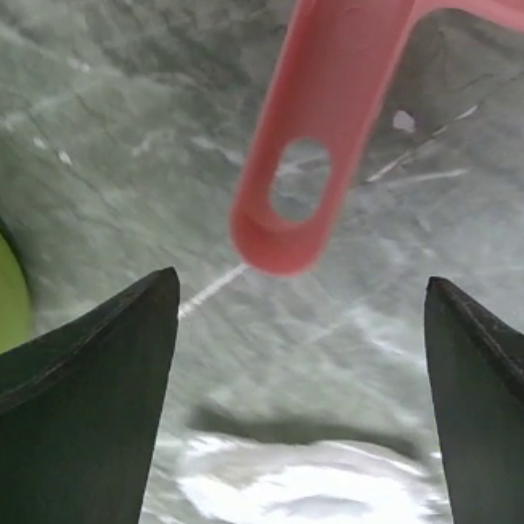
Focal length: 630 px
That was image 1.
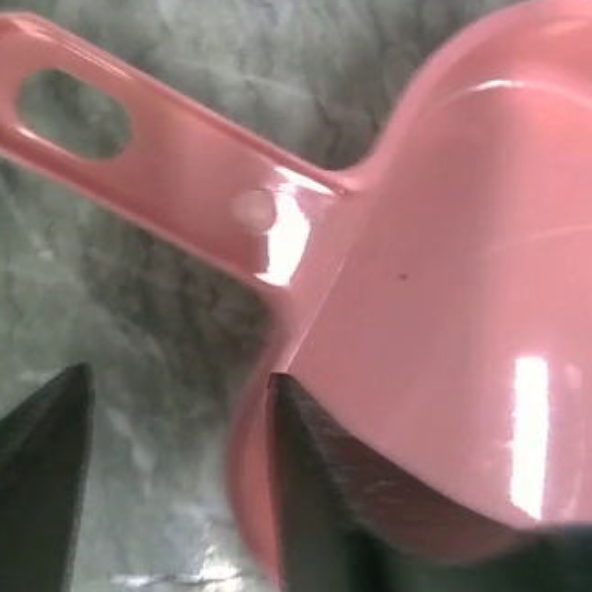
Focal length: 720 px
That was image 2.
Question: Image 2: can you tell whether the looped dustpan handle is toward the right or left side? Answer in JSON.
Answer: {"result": "left"}

